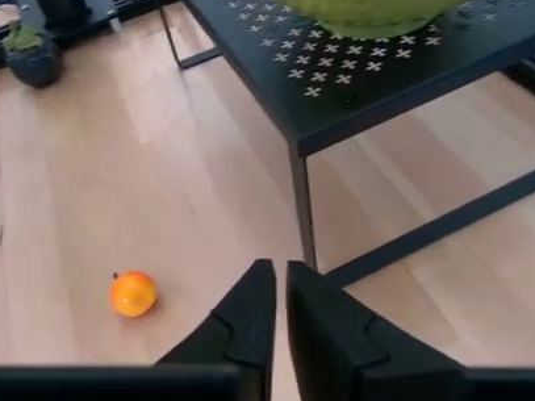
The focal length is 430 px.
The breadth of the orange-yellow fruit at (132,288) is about 2.9 cm.
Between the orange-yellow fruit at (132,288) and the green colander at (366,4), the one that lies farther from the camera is the orange-yellow fruit.
